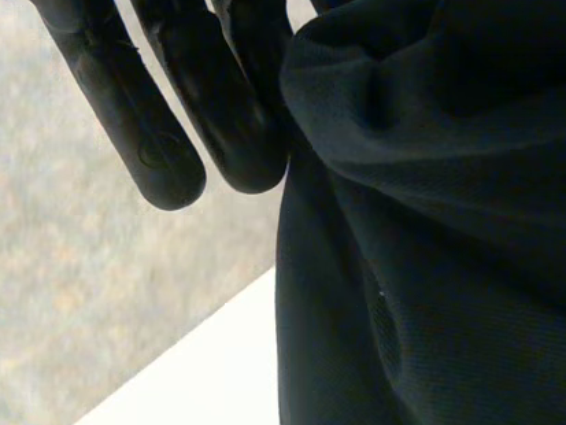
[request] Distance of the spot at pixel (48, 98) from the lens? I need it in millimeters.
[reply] 677 millimeters
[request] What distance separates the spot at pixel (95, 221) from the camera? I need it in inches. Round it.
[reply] 28 inches
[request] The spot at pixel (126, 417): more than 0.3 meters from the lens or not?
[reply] yes
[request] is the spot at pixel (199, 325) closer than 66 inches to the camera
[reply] yes
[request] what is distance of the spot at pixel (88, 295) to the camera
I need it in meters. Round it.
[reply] 0.73 meters
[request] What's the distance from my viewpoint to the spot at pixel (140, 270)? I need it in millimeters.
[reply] 748 millimeters
